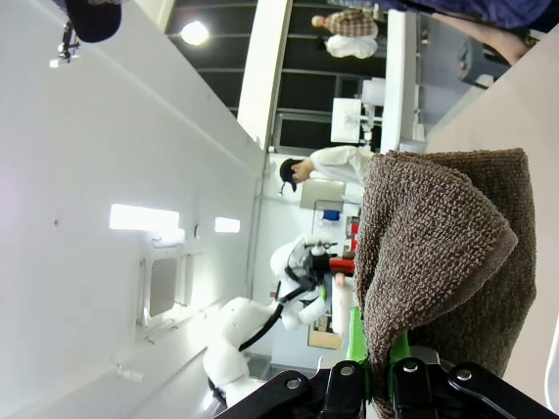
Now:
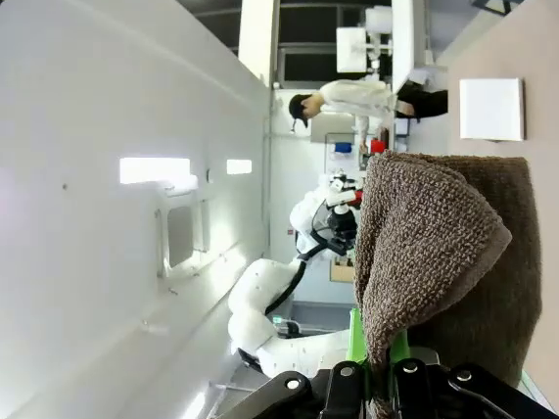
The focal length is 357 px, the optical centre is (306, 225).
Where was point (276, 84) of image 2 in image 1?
[271, 148]
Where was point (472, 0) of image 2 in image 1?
[462, 76]
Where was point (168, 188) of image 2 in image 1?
[156, 239]
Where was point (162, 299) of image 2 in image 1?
[138, 346]
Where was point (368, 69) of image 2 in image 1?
[361, 140]
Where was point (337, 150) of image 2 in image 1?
[325, 217]
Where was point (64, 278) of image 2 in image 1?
[44, 311]
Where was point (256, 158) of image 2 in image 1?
[244, 218]
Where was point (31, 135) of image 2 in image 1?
[30, 167]
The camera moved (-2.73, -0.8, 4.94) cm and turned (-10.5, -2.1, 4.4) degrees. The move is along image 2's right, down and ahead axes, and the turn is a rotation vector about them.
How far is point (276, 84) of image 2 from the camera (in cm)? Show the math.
In image 1: (271, 148)
Lens distortion: too large to triangulate
Depth by eye ≈ 596.9 cm
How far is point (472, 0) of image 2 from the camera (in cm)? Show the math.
In image 1: (462, 76)
Lens distortion: too large to triangulate
Depth by eye ≈ 163.2 cm
